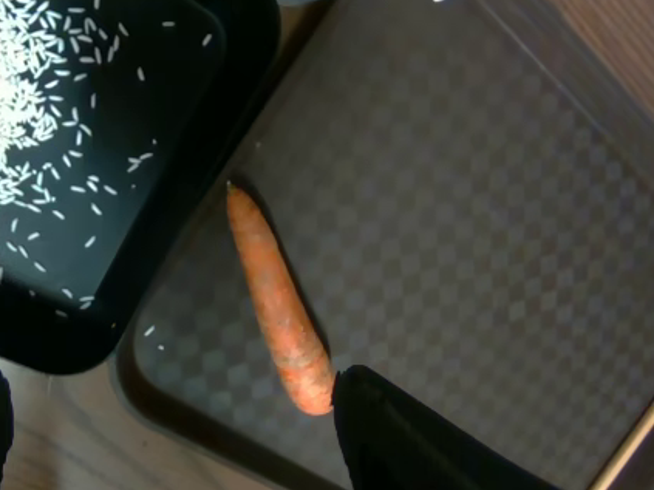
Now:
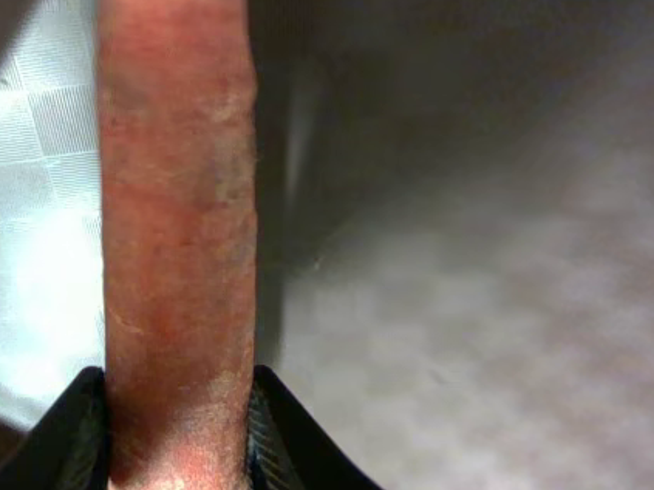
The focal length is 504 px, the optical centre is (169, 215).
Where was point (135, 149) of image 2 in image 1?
[259, 247]
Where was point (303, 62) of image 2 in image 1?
[291, 221]
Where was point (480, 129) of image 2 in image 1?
[345, 237]
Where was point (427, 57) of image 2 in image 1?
[325, 216]
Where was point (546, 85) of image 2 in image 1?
[359, 222]
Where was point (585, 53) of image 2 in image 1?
[367, 211]
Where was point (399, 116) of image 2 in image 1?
[321, 235]
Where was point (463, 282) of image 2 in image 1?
[354, 295]
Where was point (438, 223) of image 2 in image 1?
[340, 271]
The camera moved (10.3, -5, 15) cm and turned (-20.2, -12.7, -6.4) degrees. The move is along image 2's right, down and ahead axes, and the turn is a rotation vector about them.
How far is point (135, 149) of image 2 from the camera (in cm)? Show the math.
In image 1: (259, 247)
Lens distortion: small
Without the rotation = (259, 247) rotated by (20.2, 12.7, 6.4) degrees = (394, 79)
Parallax in x = 394 - 135 = 259 px
Pixels from centre = 394 - 169 = 225 px
Depth = (focal length * move right - pixels from centre * move ahead) / parallax = (504 * 10.3 - 225 * 15) / 259 = (5191.2 - 3375) / 259 = 1816.2 / 259 = 7.0 cm
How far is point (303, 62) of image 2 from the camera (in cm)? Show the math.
In image 1: (291, 221)
Lens distortion: small
Without the rotation = (291, 221) rotated by (20.2, 12.7, 6.4) degrees = (440, 51)
Parallax in x = 440 - 303 = 137 px
Pixels from centre = 440 - 169 = 271 px
Depth = (focal length * move right - pixels from centre * move ahead) / parallax = (504 * 10.3 - 271 * 15) / 137 = (5191.2 - 4065) / 137 = 1126.2 / 137 = 8.2 cm
